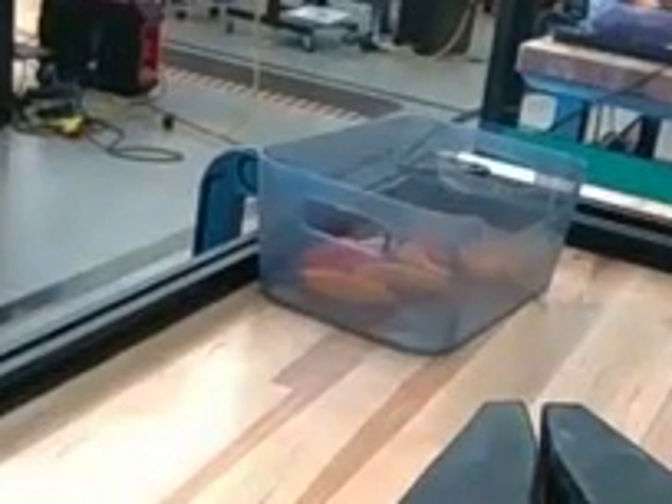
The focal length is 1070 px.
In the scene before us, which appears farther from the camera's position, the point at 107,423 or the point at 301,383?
the point at 301,383

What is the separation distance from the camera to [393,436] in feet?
1.582

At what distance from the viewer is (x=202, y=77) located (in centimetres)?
501.8

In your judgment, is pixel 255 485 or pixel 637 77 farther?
pixel 637 77

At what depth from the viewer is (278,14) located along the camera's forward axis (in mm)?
5305

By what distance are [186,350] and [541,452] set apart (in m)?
0.458

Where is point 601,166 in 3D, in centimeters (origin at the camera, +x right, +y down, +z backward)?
(42.5, -13.6, -167.6)

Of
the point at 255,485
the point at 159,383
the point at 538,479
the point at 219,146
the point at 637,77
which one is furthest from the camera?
the point at 219,146

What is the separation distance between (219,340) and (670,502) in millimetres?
486

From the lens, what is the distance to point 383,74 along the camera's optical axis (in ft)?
16.441

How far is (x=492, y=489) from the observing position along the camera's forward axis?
0.082m

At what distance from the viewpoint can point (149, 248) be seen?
3.105 m

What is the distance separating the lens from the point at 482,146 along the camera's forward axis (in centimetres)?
77.6

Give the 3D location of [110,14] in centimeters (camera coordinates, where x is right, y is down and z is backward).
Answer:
(-88.8, -94.5, -438.9)

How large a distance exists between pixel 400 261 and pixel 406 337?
0.137ft

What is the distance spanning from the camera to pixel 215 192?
2.414ft

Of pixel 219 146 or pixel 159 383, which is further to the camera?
pixel 219 146

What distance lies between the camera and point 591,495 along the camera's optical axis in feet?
0.264

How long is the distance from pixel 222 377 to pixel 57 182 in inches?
124.32

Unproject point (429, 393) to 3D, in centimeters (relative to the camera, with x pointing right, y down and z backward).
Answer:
(4.7, 7.0, -52.6)

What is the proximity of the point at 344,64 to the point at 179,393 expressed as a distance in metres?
4.739

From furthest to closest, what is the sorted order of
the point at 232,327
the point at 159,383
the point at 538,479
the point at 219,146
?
the point at 219,146
the point at 232,327
the point at 159,383
the point at 538,479

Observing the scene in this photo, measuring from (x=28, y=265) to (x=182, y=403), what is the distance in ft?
8.167
